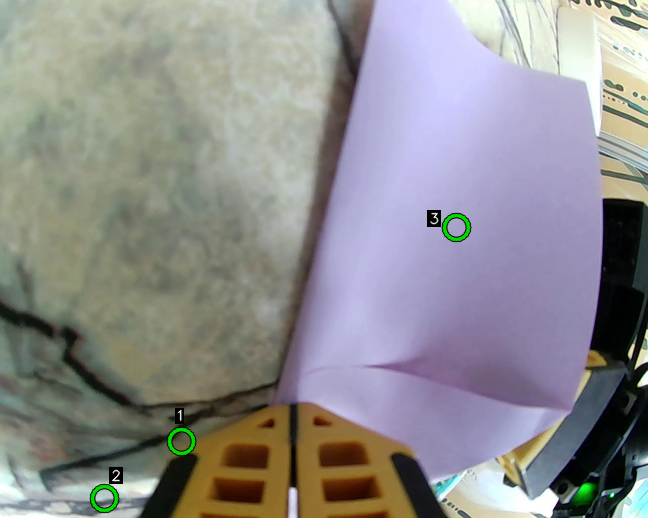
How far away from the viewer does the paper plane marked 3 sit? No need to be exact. It's 3 inches away.
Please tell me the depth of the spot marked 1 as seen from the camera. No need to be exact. I'd say 3 inches.
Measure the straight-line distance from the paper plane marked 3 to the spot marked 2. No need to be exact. Somewhere around 5 inches.
